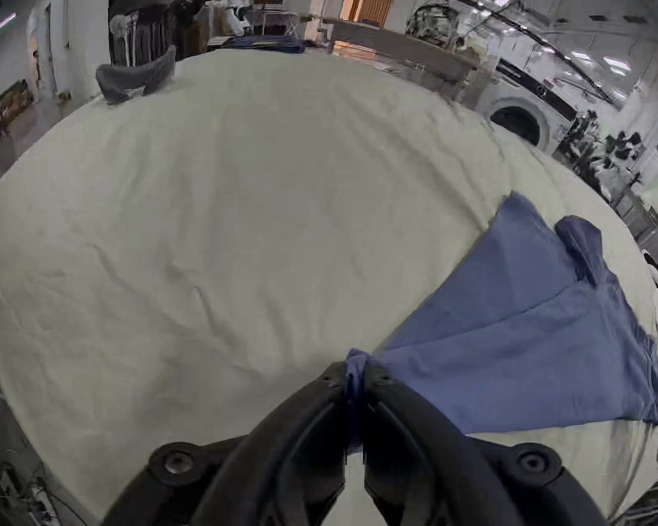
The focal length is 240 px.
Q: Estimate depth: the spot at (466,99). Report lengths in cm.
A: 103.3 centimetres
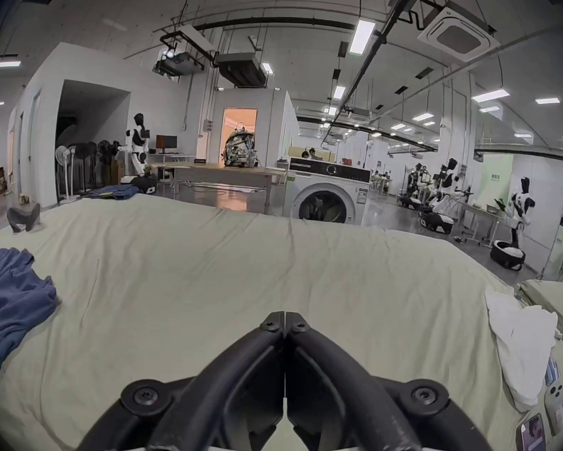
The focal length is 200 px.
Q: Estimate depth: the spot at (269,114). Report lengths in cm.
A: 578.5 centimetres
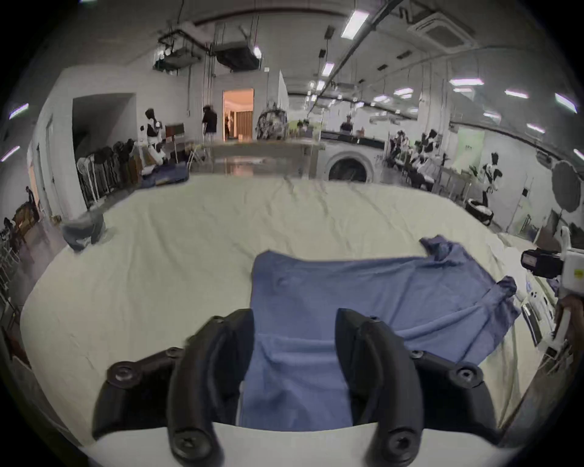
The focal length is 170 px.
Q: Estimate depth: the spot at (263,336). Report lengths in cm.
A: 22.1 centimetres
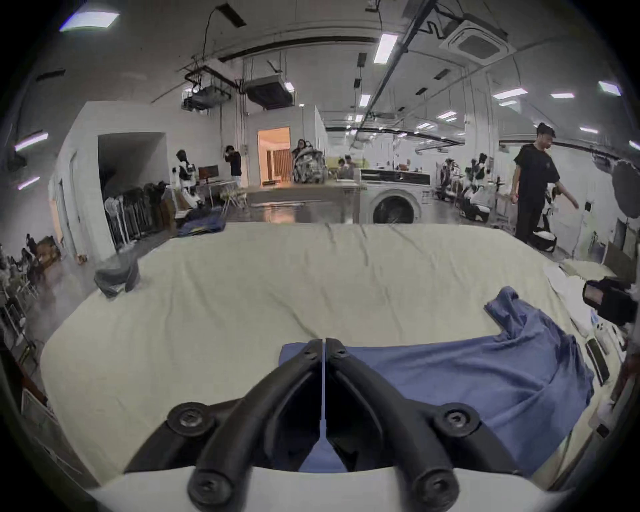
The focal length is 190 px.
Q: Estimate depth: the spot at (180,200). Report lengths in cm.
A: 383.8 centimetres
